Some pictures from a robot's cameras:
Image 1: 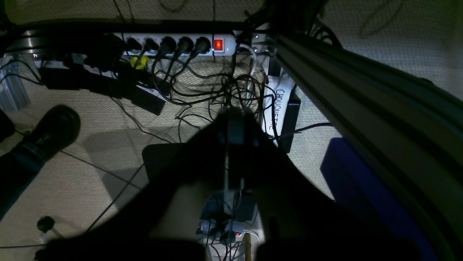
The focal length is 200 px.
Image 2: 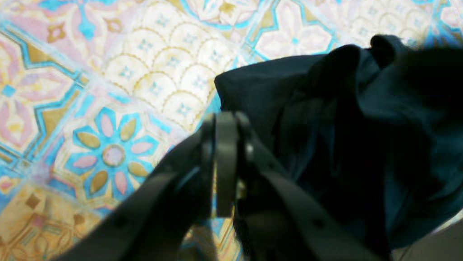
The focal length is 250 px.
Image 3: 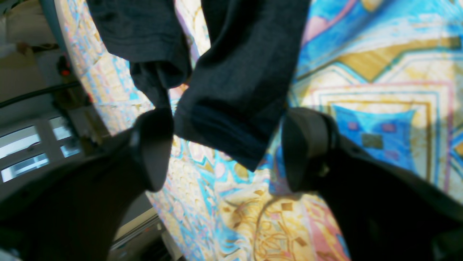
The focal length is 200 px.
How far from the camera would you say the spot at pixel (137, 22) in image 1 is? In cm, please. The spot at pixel (137, 22) in image 1 lies at roughly 54 centimeters from the camera.
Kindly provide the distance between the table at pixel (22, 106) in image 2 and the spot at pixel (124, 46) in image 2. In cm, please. The 3D distance between the table at pixel (22, 106) in image 2 and the spot at pixel (124, 46) in image 2 comes to 9 centimeters.
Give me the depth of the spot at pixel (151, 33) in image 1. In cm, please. In camera coordinates, the spot at pixel (151, 33) in image 1 has a depth of 53 centimeters.
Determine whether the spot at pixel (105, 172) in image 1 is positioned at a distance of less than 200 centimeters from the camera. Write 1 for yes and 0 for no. 1
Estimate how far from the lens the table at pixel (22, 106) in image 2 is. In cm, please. Measured from the camera, the table at pixel (22, 106) in image 2 is 18 centimeters away.
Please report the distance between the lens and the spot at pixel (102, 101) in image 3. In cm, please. The spot at pixel (102, 101) in image 3 is at a depth of 35 centimeters.
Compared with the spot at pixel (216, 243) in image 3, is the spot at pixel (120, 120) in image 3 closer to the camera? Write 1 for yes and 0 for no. 0
